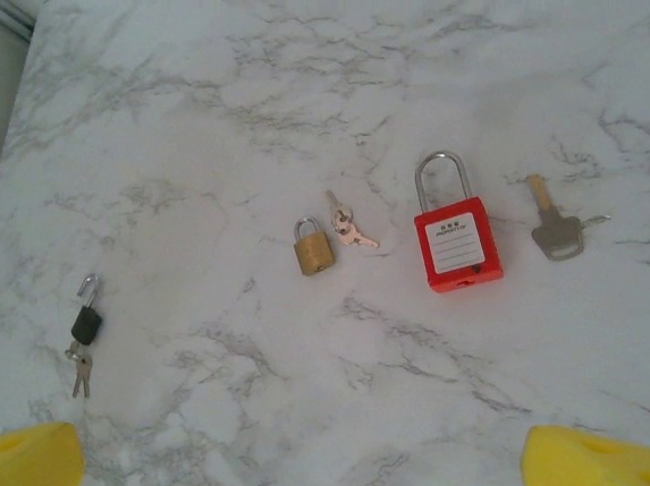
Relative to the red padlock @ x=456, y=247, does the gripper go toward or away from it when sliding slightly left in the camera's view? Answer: away from
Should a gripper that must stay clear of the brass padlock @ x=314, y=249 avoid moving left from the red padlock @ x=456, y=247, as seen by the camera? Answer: yes
